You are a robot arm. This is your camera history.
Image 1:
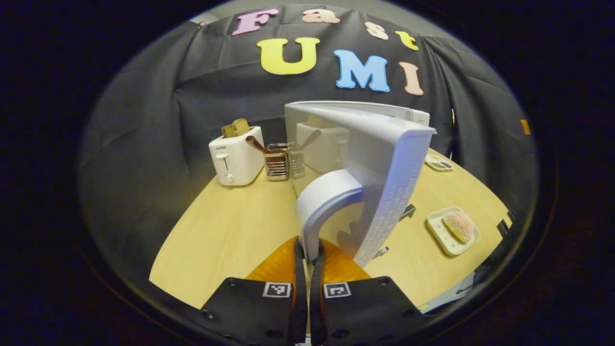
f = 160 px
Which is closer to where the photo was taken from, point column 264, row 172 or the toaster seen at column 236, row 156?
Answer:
The toaster seen at column 236, row 156
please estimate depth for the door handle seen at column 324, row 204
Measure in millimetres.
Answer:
91 millimeters
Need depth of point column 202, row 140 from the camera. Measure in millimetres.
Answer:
709 millimeters
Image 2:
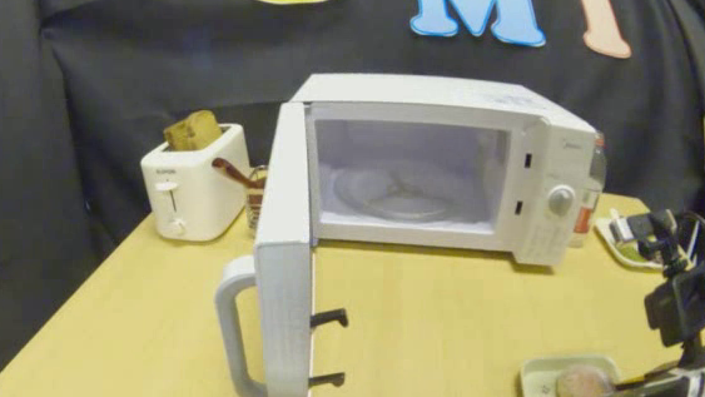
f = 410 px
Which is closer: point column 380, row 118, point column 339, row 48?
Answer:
Point column 380, row 118
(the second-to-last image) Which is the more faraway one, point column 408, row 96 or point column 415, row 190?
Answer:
Point column 408, row 96
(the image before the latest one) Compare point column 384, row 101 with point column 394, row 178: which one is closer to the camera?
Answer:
Point column 394, row 178
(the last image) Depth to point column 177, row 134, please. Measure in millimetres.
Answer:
647 millimeters
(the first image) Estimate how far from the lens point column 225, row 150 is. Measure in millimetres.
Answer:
397 millimeters
